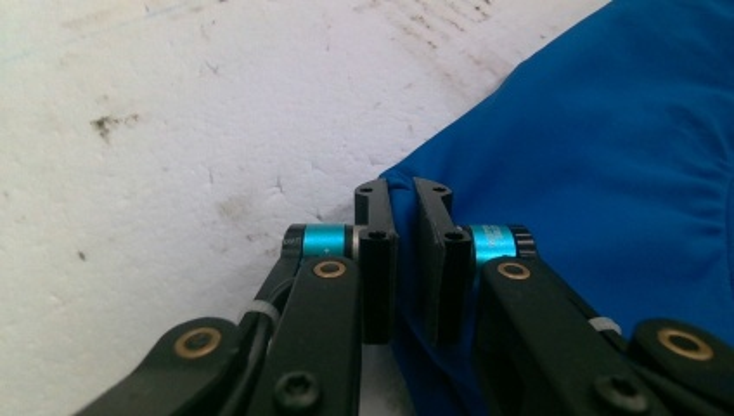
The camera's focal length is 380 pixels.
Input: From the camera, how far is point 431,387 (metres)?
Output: Around 0.086 metres
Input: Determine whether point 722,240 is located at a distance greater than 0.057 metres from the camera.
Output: Yes
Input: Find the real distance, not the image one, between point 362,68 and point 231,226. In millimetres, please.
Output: Around 84 millimetres
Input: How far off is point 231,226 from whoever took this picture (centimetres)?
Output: Around 11.1 centimetres
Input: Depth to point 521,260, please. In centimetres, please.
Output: Around 7.8 centimetres
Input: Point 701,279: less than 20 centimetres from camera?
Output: Yes
